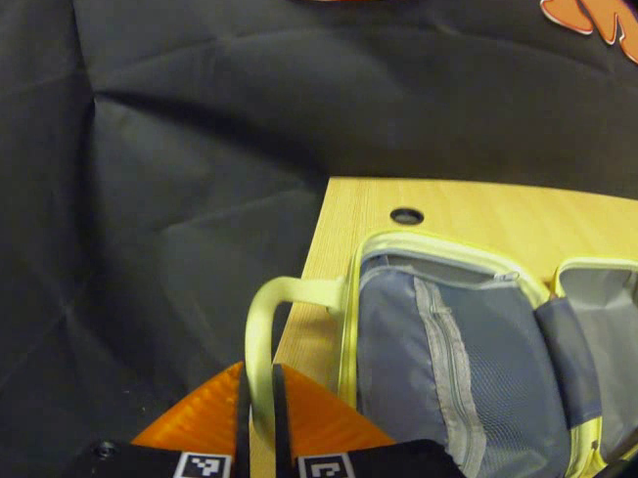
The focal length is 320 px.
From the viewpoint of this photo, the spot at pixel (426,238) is 0.303 m away.
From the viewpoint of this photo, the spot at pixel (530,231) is 0.459 m away.
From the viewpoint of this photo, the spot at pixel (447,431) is 0.168 m away.
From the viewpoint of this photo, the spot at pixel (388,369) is 0.221 m away.
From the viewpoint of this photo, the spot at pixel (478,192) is 0.542 m away.
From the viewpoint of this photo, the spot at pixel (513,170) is 0.530 m away.
